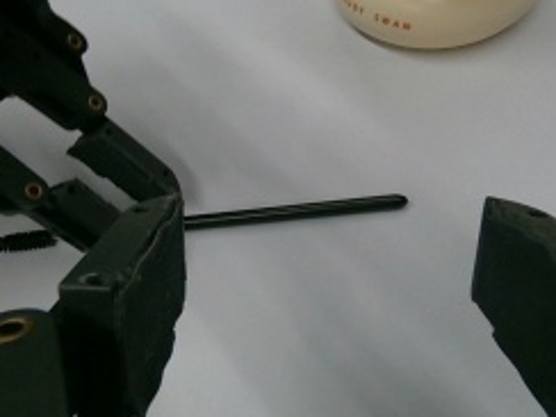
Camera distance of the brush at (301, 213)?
Roughly 19.4 centimeters from the viewpoint.
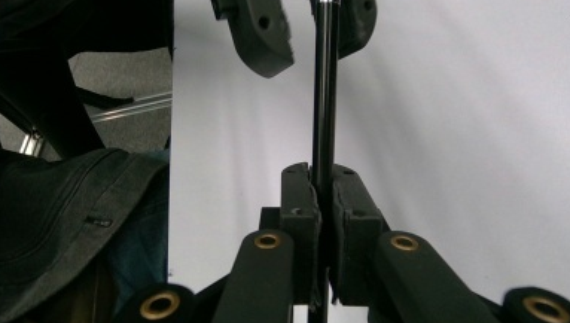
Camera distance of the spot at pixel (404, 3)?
Roughly 27.8 centimeters from the viewpoint.
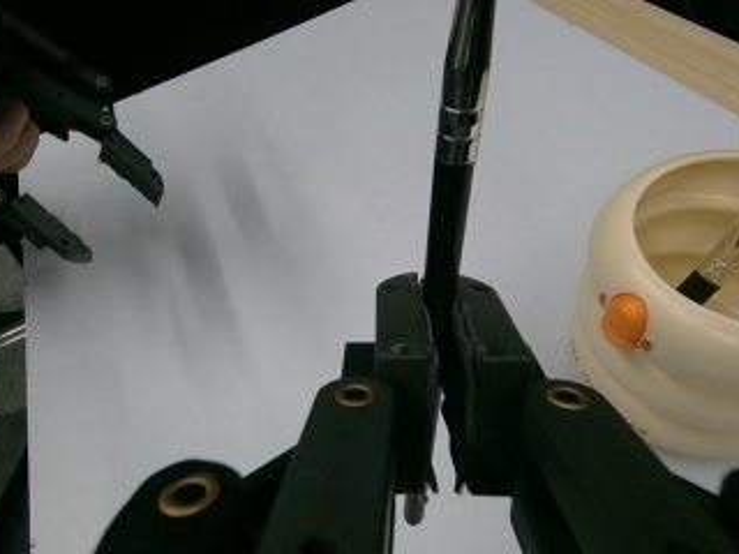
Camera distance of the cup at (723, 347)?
Roughly 15.6 centimeters from the viewpoint.
